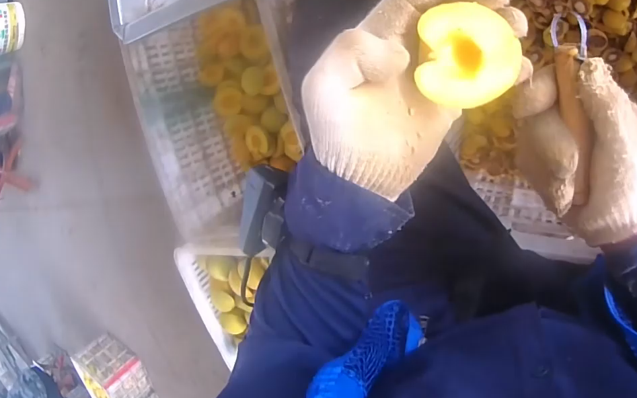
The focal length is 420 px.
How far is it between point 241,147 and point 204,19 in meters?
0.299

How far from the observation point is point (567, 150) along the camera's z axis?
227 millimetres

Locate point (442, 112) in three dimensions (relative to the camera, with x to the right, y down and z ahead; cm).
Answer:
(8.3, -5.8, 26.5)

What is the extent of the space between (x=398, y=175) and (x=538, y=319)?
15.2 centimetres

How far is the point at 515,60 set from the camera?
0.225 metres

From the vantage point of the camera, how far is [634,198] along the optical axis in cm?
21.4

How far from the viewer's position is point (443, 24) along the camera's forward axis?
22.7 centimetres

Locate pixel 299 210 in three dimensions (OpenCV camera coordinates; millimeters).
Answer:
(-13, 8, 282)

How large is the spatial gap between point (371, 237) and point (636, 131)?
195mm

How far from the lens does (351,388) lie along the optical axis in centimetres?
26.6

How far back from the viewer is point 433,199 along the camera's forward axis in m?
0.467

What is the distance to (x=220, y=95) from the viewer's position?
2.685 feet

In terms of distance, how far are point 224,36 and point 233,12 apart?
55 mm

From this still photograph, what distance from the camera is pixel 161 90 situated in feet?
2.528

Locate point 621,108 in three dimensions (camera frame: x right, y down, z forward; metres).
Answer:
(0.185, -0.051, 0.201)

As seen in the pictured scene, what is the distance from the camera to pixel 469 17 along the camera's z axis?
22.1 centimetres
